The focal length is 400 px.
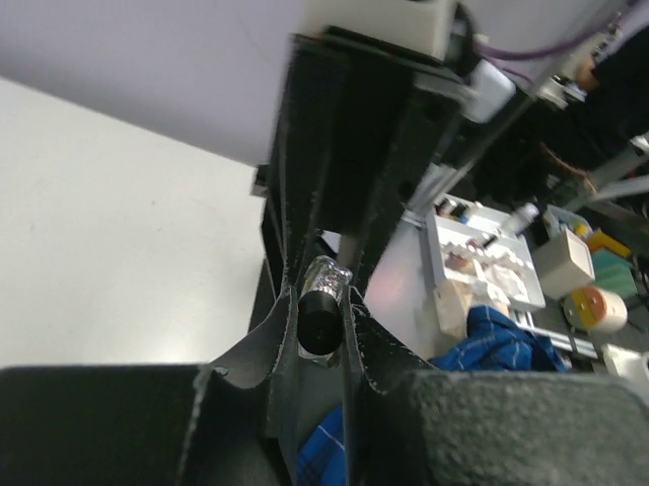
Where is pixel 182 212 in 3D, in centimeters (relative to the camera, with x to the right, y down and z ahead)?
(-25.5, -6.6, 70.2)

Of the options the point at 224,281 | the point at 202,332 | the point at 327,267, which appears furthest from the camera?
the point at 224,281

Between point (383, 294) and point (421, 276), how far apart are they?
0.115 metres

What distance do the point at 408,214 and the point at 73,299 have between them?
2.246 feet

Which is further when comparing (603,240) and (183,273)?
(603,240)

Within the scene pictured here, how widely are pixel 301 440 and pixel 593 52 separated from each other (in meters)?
1.941

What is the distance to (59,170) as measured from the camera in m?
0.654

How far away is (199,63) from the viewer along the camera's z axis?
28.43 inches

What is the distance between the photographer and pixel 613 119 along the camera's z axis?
156.1 centimetres

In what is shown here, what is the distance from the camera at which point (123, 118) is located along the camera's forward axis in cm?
82.2

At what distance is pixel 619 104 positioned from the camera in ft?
4.993

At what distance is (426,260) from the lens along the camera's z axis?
879 millimetres

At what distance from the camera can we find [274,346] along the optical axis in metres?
0.090

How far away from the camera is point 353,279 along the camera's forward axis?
0.176 m

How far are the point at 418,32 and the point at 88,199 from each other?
64.7 cm

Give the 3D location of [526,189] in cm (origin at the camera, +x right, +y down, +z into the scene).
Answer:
(110.8, -32.9, 218.7)

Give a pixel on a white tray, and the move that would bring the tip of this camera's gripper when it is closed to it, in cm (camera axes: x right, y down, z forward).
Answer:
[487,265], offset (35.0, 1.9, 71.1)

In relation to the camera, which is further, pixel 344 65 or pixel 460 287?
pixel 460 287
